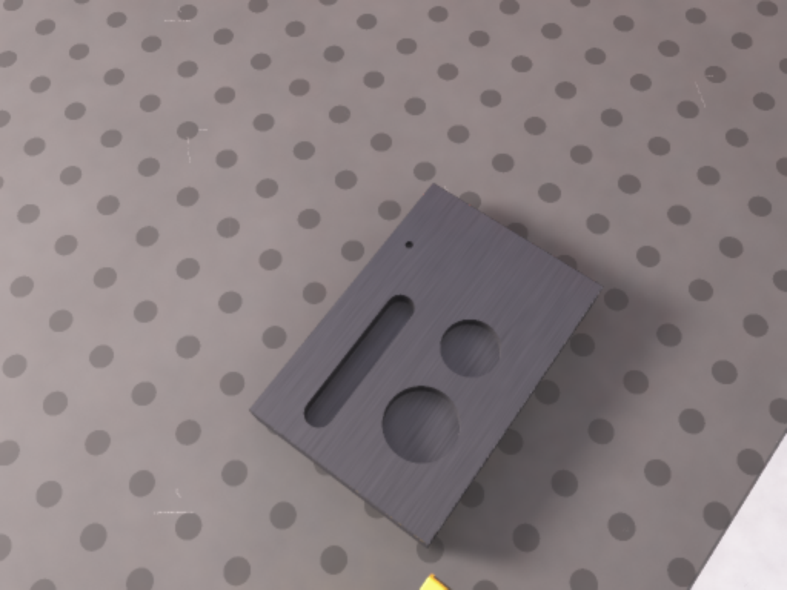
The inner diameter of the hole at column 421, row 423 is 36 millimetres.
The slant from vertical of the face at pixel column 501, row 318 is 90°.
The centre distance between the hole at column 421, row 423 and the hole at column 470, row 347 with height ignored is 44 millimetres.
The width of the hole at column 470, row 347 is 29 millimetres.
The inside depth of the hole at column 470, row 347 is 7 millimetres.
